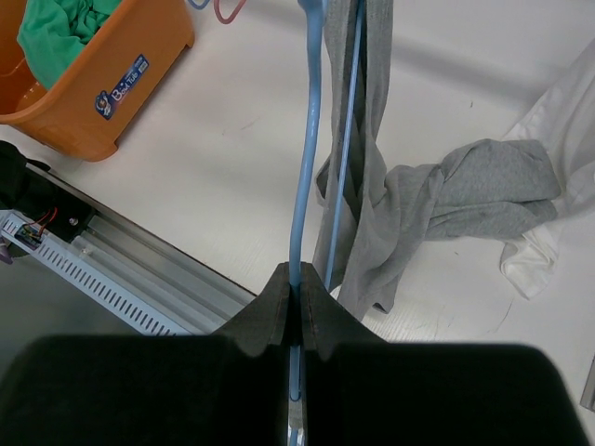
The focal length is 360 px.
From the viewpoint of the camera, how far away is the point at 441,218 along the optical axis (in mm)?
491

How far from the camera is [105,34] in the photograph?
503 millimetres

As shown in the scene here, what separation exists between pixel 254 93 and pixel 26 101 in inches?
17.50

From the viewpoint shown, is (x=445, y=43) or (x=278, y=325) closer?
(x=278, y=325)

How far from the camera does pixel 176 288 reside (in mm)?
540

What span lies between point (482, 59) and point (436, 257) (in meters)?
0.345

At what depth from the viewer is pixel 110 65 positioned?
0.535 meters

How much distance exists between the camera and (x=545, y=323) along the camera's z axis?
1.496 ft

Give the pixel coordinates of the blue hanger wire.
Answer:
(308, 138)

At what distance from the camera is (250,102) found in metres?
0.627

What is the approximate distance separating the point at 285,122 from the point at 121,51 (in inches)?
10.59

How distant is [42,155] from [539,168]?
0.822 metres

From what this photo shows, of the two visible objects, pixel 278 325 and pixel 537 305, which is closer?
pixel 278 325

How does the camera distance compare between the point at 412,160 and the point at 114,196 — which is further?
the point at 114,196

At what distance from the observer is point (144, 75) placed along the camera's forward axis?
0.606 meters

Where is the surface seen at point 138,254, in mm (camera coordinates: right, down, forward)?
(-250, 41, 567)

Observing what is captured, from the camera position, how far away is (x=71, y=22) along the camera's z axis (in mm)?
535

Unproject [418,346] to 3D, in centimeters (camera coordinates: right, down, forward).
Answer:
(1.1, 1.1, 3.3)
